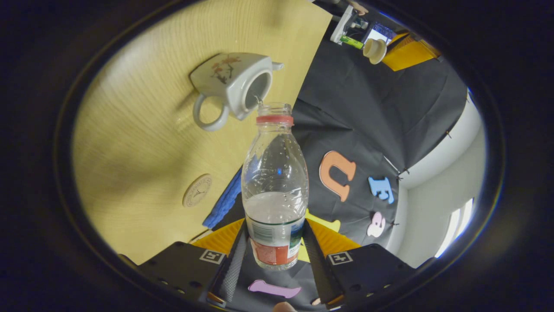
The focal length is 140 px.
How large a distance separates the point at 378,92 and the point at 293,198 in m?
1.152

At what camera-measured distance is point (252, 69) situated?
0.263ft

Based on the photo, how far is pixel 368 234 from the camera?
28.88 inches

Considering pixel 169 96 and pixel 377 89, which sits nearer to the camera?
pixel 169 96

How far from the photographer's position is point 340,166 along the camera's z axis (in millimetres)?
863

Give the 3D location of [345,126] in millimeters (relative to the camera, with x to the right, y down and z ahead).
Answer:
(561, -307, 1044)

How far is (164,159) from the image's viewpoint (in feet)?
0.412

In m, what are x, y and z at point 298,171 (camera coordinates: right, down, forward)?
(0.015, 0.010, 0.102)

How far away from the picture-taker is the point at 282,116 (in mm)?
101

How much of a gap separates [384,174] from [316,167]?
0.813 metres

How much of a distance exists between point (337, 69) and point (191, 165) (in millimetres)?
1073

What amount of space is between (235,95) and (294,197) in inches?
3.76

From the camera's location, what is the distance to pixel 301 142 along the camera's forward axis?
848 millimetres

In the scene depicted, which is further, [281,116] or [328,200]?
[328,200]

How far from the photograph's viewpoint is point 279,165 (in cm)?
9.7

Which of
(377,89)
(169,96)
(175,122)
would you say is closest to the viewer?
(169,96)

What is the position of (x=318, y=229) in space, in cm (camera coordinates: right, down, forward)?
(3.7, 7.3, 10.8)

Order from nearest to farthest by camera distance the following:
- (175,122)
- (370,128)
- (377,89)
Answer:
(175,122)
(377,89)
(370,128)

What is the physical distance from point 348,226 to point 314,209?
0.308m

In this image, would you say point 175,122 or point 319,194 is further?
point 319,194

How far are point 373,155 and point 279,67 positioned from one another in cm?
126.6

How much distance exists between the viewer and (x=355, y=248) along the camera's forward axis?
0.226 feet

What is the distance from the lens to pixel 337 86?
2.613 ft
